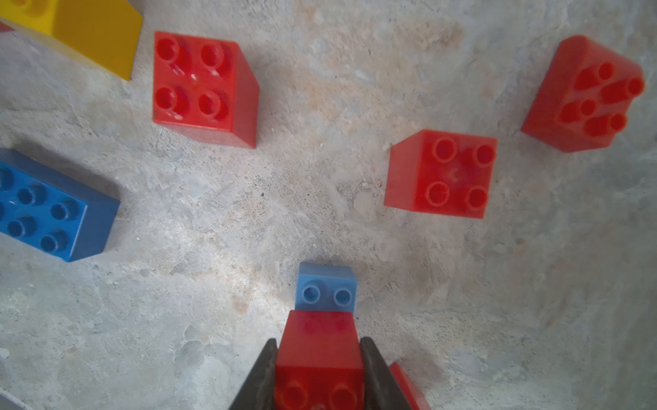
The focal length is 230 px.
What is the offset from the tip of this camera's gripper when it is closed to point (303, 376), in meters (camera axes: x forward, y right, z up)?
(-0.018, -0.006, 0.000)

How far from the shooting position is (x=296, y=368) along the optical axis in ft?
0.26

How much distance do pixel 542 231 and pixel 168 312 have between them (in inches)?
8.95

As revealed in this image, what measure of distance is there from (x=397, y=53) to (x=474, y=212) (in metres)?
0.09

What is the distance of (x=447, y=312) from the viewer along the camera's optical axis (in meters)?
0.14

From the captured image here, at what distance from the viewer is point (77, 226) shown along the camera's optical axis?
0.370 ft

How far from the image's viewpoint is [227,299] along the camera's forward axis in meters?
0.14

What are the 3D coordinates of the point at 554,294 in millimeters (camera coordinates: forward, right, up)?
(142, 145, -45)

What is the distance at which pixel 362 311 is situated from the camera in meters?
0.14

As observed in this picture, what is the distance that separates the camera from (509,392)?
0.15 meters

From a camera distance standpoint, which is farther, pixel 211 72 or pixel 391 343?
pixel 391 343

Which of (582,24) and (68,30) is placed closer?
(68,30)

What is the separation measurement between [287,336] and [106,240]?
0.389 feet

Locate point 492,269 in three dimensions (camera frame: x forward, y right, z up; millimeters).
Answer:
(139, 105, -30)

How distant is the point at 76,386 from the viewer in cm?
14.3

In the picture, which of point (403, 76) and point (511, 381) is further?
point (511, 381)

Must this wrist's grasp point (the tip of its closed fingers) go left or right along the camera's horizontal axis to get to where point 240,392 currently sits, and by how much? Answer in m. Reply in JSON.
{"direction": "left", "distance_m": 0.024}

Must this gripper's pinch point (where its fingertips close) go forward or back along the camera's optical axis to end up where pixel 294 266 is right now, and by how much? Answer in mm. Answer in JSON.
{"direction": "forward", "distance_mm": 41}

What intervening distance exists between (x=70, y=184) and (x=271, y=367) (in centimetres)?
13.8

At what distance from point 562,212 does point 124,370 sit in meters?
0.28

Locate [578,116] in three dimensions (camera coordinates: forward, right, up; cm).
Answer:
(10.9, 12.3, 4.4)

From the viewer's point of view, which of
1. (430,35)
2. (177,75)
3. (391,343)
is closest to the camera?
(177,75)

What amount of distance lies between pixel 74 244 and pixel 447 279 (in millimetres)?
201

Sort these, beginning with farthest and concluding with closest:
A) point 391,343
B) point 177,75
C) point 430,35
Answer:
point 391,343 > point 430,35 > point 177,75

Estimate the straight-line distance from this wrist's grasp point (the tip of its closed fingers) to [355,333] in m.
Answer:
0.02

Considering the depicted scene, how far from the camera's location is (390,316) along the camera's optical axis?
0.14 meters

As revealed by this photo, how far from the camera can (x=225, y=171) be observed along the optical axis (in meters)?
0.13
